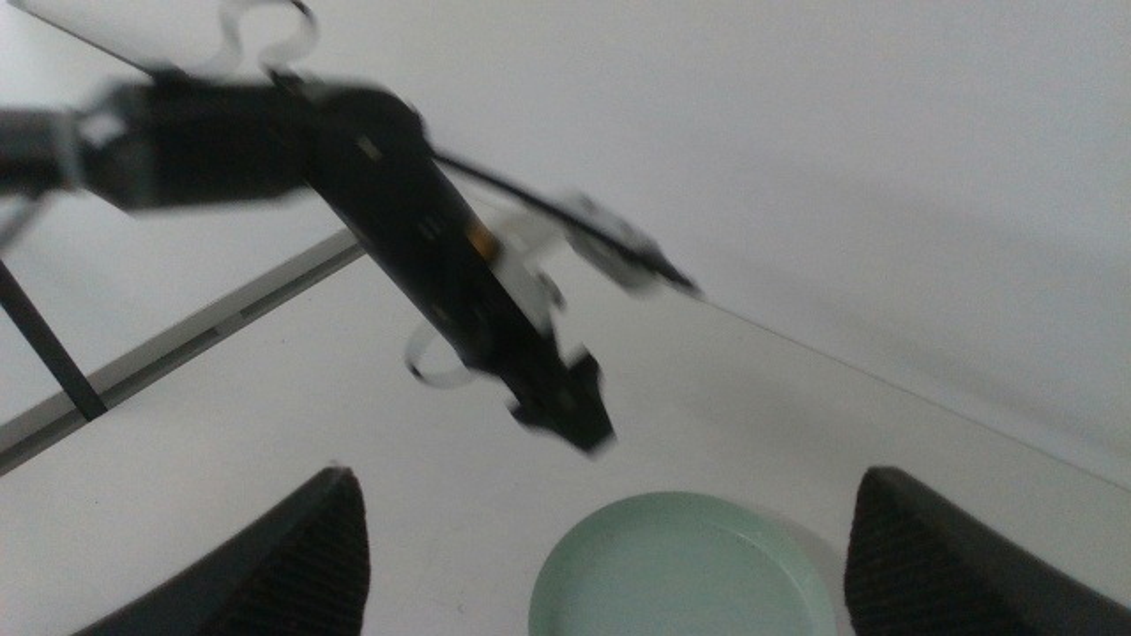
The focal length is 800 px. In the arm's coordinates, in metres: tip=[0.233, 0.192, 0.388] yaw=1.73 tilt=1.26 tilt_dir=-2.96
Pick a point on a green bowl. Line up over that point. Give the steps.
Green bowl: pixel (681, 575)
Going straight down, the gripper lands: below the image
Gap right in the image ≈ 0.044 m
Gap up in the image ≈ 0.241 m
Image right, in the arm's axes = (cos(yaw), sin(yaw)) = (cos(1.73), sin(1.73)) = (-0.159, 0.987)
Image up, in the arm's axes = (-sin(yaw), cos(yaw)) = (-0.987, -0.159)
Move = gap right · image right + gap up · image up = 0.044 · (-0.159, 0.987) + 0.241 · (-0.987, -0.159) = (-0.245, 0.005) m
Target = tip + move = (0.233, 0.192) + (-0.245, 0.005) = (-0.012, 0.197) m
Distance to move = √((-0.245)² + 0.005²) = 0.245 m
Already lined up (within 0.02 m)? 0.245 ≥ 0.02, so no
